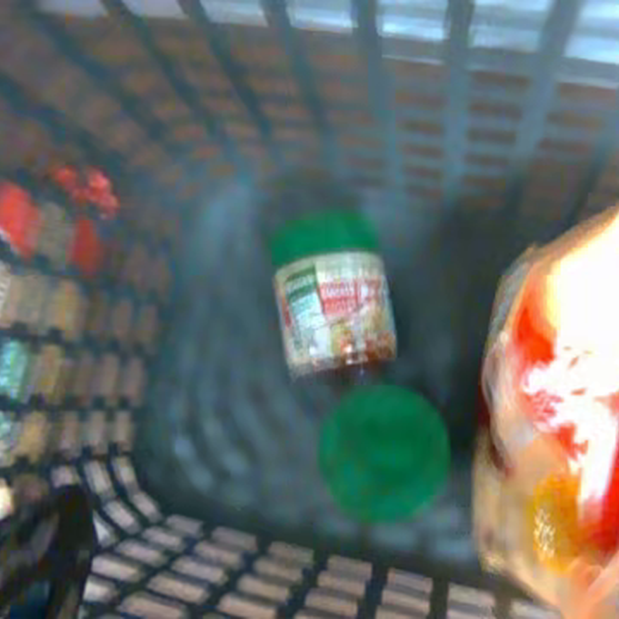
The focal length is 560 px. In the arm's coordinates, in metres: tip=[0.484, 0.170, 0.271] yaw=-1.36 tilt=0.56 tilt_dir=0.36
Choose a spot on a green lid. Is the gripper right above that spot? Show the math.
Green lid: at (382, 439)
Spot straight below the gripper: (426, 424)
Error right in the image ≈ -0.022 m
Error up in the image ≈ -0.008 m
Image right, in the arm's axes = (cos(yaw), sin(yaw)) = (cos(-1.36), sin(-1.36)) = (0.209, -0.978)
Image up, in the arm's axes = (-sin(yaw), cos(yaw)) = (0.978, 0.209)
Move = error right * image right + error up * image up = -0.022 * (0.209, -0.978) + (-0.008) * (0.978, 0.209) = (-0.012, 0.020) m
New position = tip + move = (0.484, 0.170) + (-0.012, 0.020) = (0.472, 0.190) m
Length of the move = sqrt((-0.012)^2 + 0.020^2) = 0.023 m
Lined up (within 0.02 m)? 0.023 >= 0.02, so no
